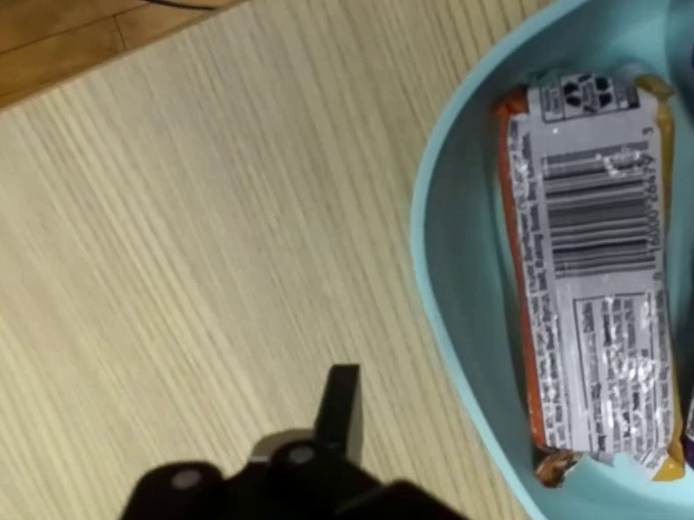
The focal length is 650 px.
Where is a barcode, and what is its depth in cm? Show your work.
Position in the image: (592, 179)
Opposite edges: (593, 149), (606, 273)
Apparent size = √((606 − 593)² + (273 − 149)²) = 125 px
Real size ≈ 3.1 cm
Depth = focal length × real size ÷ apparent size = 650 × 3.1 ÷ 125 = 16.1 cm
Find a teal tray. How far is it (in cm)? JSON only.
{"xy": [589, 34], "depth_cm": 16.5}
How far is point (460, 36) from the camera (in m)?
0.180
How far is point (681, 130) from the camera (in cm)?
17.7
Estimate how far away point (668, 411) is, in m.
0.180
